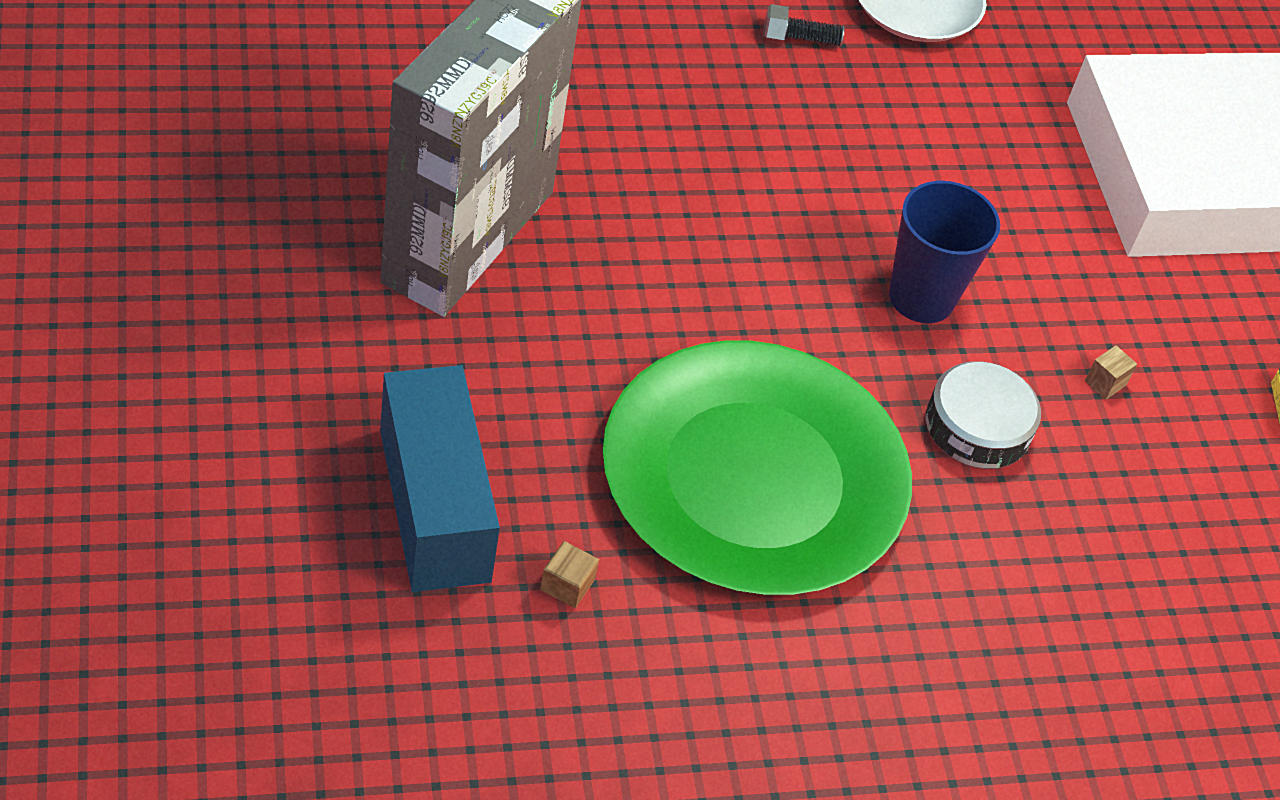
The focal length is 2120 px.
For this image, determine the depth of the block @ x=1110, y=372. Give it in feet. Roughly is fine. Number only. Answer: 6
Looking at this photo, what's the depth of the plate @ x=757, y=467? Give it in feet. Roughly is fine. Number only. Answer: 5
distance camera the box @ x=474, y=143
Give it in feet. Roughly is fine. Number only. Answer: 5
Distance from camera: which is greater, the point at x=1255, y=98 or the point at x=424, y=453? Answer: point at x=1255, y=98
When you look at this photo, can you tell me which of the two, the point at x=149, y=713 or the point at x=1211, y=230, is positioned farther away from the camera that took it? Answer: point at x=1211, y=230
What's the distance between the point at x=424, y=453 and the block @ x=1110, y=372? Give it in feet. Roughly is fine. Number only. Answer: 2
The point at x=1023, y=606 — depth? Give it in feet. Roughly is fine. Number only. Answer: 5
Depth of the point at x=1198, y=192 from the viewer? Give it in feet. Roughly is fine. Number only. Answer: 6
